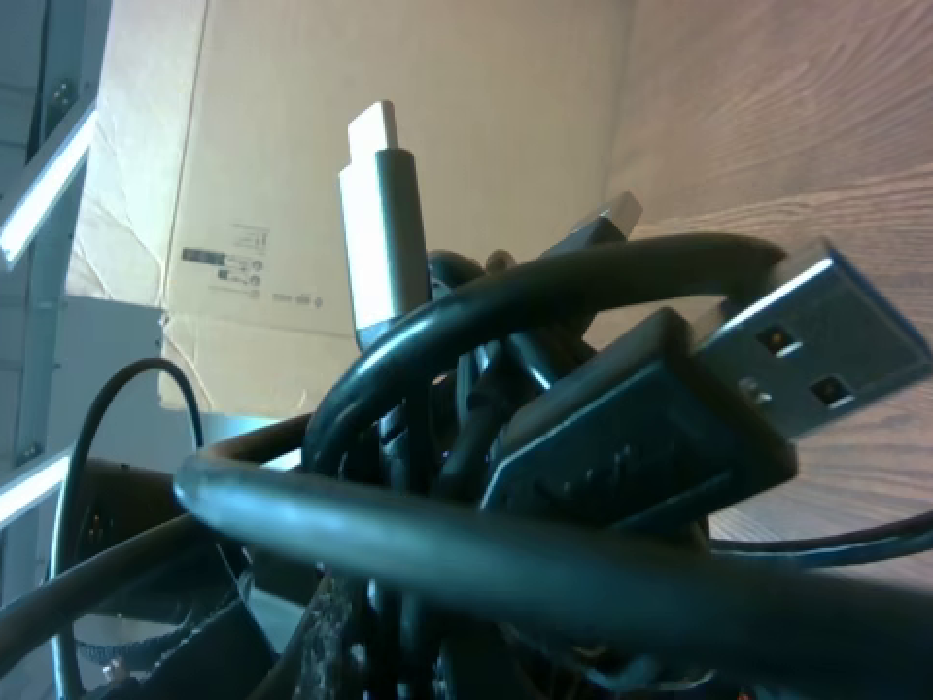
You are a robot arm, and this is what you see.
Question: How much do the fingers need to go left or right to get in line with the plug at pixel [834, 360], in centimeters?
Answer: right: 5.0 centimeters

